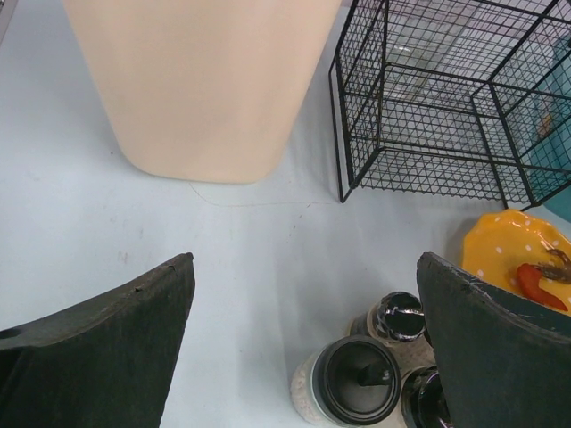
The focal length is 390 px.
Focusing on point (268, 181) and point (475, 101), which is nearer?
point (268, 181)

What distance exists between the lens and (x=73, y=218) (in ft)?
1.309

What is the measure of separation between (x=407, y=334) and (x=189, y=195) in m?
0.270

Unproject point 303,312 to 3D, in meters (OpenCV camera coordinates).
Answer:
(0.019, 0.102, 0.396)

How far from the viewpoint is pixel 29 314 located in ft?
1.156

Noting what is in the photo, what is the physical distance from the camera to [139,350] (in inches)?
4.10

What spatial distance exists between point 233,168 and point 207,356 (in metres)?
0.189

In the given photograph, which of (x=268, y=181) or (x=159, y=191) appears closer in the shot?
(x=159, y=191)

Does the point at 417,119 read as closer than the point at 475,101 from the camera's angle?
Yes

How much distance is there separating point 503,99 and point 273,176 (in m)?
0.389

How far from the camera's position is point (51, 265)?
14.74 inches

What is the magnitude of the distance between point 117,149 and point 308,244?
24.1 cm

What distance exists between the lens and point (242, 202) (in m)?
0.441

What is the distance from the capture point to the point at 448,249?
0.464 metres

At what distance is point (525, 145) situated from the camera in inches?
20.17

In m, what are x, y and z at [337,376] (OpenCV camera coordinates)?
(0.037, 0.114, 0.266)

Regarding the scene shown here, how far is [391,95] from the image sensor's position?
56.1 cm
